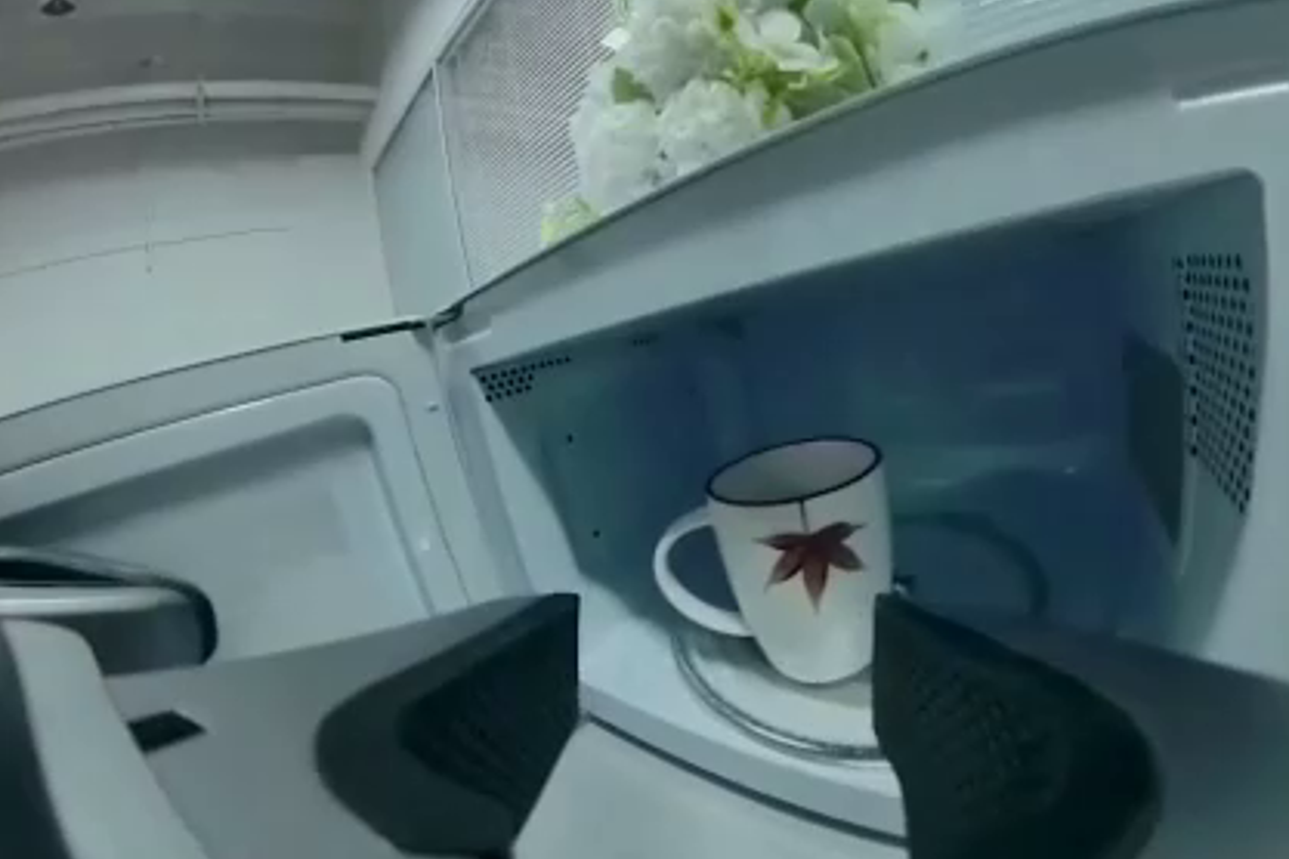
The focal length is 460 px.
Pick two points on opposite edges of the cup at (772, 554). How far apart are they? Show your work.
True size: about 9.8 cm
Edges: (772, 449), (772, 662)
Size in the image = 662 - 449 = 213 px
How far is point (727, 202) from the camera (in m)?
0.116
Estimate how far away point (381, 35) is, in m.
1.940
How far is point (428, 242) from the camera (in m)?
1.903
